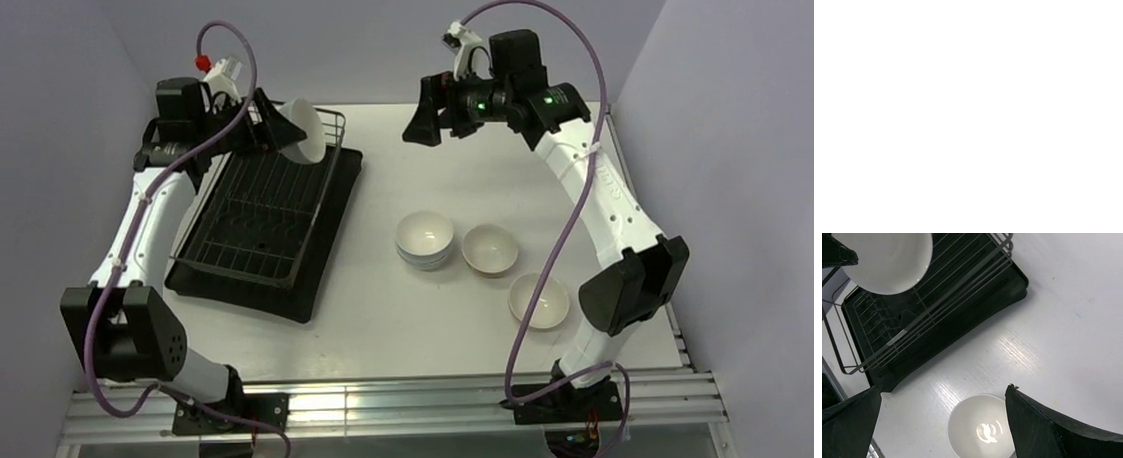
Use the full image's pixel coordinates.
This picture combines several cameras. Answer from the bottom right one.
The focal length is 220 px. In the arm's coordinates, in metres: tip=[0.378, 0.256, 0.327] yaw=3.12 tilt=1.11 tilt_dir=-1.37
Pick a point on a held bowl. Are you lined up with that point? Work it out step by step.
Held bowl: pixel (890, 261)
Where the gripper would land if it went straight down: (1014, 401)
Offset right in the picture ≈ -0.119 m
Offset up in the picture ≈ 0.185 m
Picture right, in the arm's axes = (cos(yaw), sin(yaw)) = (cos(3.12), sin(3.12)) = (-1.000, 0.022)
Picture up, in the arm's axes = (-sin(yaw), cos(yaw)) = (-0.022, -1.000)
Move = offset right × picture right + offset up × picture up = -0.119 × (-1.000, 0.022) + 0.185 × (-0.022, -1.000) = (0.115, -0.188) m
Goal = tip + move = (0.378, 0.256) + (0.115, -0.188) = (0.493, 0.068) m
Distance to move = √(0.115² + (-0.188)²) = 0.220 m
Lined up (within 0.02 m)? 0.220 ≥ 0.02, so no
